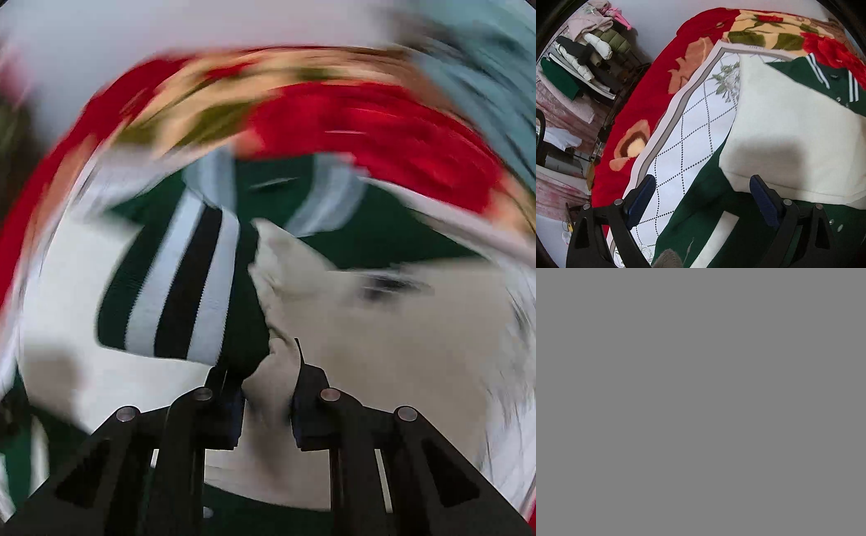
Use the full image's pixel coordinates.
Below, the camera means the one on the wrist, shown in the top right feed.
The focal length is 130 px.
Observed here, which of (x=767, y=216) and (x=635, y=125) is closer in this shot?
(x=767, y=216)

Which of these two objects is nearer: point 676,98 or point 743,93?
point 743,93

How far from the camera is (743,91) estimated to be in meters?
0.226

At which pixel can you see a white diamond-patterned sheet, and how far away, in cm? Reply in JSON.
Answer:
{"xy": [692, 132], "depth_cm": 25.0}

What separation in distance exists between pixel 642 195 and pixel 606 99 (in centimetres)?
121.2

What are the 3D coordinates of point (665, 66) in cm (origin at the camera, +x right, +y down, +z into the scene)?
(-12.7, -25.5, 36.8)

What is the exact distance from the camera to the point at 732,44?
1.042 feet

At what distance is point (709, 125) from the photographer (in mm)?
241

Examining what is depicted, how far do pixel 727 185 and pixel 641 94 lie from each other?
0.359 meters

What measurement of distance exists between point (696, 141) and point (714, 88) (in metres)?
0.133

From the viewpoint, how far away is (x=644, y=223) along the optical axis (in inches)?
7.40

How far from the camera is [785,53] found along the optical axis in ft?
0.792

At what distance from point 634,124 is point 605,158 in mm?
151

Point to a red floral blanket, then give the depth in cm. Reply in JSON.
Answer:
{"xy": [643, 99], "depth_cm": 33.4}

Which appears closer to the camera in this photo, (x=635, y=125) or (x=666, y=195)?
(x=666, y=195)

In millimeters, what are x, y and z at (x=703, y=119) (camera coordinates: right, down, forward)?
(4, -42, 252)

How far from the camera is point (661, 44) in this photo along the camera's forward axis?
0.977 m

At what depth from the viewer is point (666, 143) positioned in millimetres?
261

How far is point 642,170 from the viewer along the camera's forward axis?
0.255 meters
